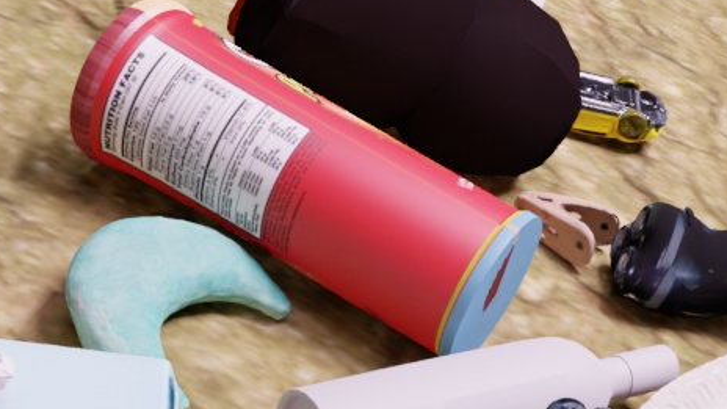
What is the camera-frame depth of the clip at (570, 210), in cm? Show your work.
Edge pixels: (523, 193), (613, 241)
Actual size across the view ≈ 5.6 cm
Size in the image = sqrt((613 - 523)^2 + (241 - 193)^2) = 102 px
Focal length ≈ 1440 px
Distance = focal length * actual size / size in the image = 1440 * 5.6 / 102 = 79.1 cm
